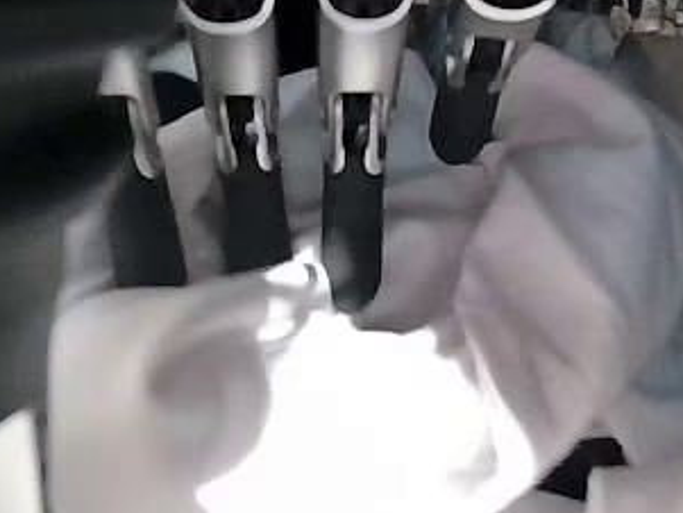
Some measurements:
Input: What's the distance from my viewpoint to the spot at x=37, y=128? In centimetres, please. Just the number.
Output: 5.6
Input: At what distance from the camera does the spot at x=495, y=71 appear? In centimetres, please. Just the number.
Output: 14.0
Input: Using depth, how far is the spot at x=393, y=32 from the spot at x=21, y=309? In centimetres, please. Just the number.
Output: 8.9
